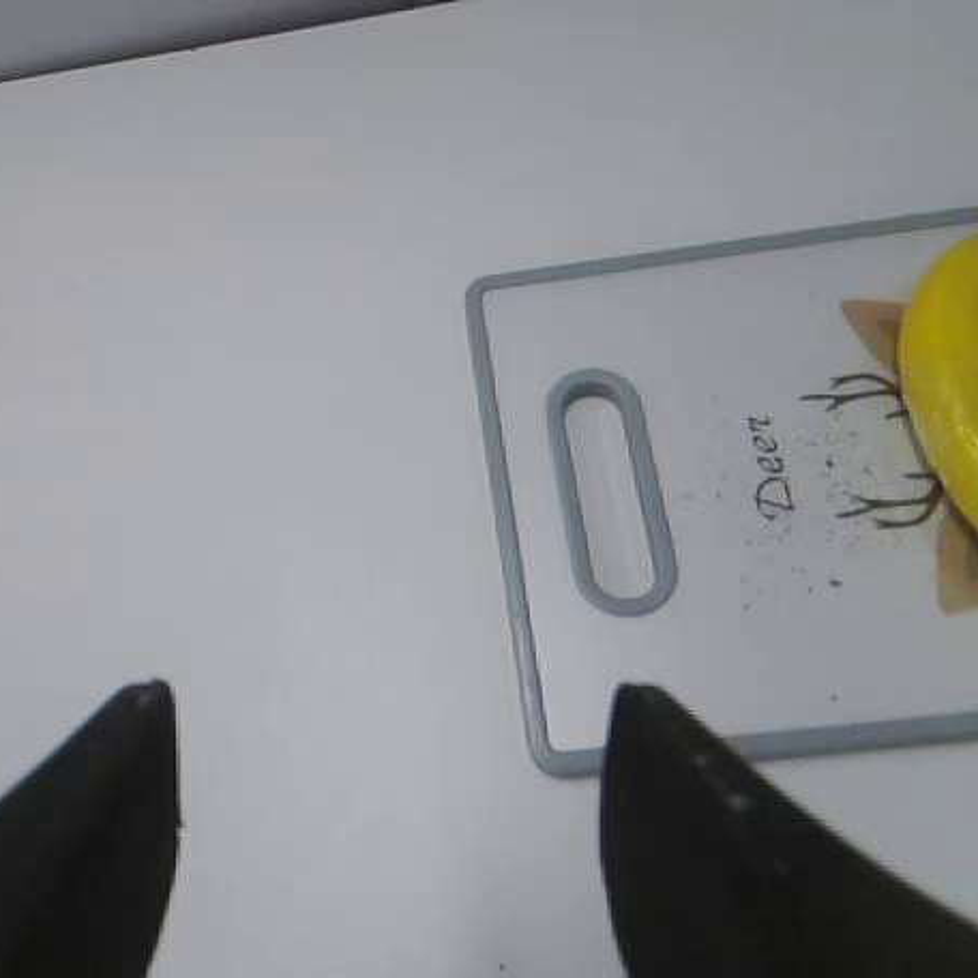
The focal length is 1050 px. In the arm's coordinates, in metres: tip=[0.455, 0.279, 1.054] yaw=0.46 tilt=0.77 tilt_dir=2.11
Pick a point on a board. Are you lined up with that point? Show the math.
Board: at (728, 526)
Going straight down, the gripper lands at: (433, 889)
Gap right in the image ~ 0.120 m
Gap up in the image ~ 0.136 m
Image right, in the arm's axes = (cos(yaw), sin(yaw)) = (cos(0.46), sin(0.46)) = (0.896, 0.444)
Image up, in the arm's axes = (-sin(yaw), cos(yaw)) = (-0.444, 0.896)
Move = gap right * image right + gap up * image up = 0.120 * (0.896, 0.444) + 0.136 * (-0.444, 0.896) = (0.047, 0.175) m
New position = tip + move = (0.455, 0.279) + (0.047, 0.175) = (0.502, 0.454) m
Distance to move = sqrt(0.047**2 + 0.175**2) = 0.181 m
Lined up (within 0.02 m)? 0.181 >= 0.02, so no
